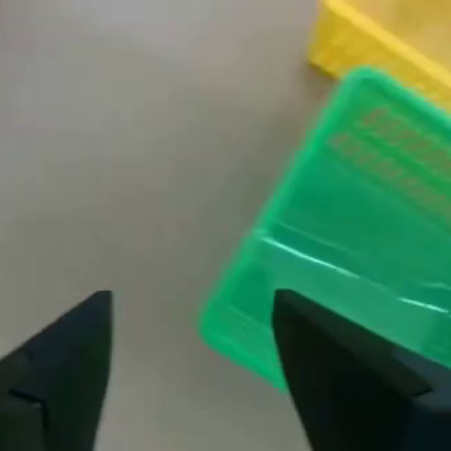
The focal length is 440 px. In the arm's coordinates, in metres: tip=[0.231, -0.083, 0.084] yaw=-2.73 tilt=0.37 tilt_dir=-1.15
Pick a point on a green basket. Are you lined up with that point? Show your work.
Green basket: at (408, 269)
Spot straight below the gripper: (187, 285)
Error right in the image ≈ 0.110 m
Error up in the image ≈ 0.008 m
Image right, in the arm's axes = (cos(yaw), sin(yaw)) = (cos(-2.73), sin(-2.73)) = (-0.916, -0.400)
Image up, in the arm's axes = (-sin(yaw), cos(yaw)) = (0.400, -0.916)
Move = error right × image right + error up × image up = 0.110 × (-0.916, -0.400) + 0.008 × (0.400, -0.916) = (-0.098, -0.051) m
Goal = tip + move = (0.231, -0.083) + (-0.098, -0.051) = (0.133, -0.134) m
Length of the move = √((-0.098)² + (-0.051)²) = 0.110 m
Lined up (within 0.02 m)? 0.110 ≥ 0.02, so no
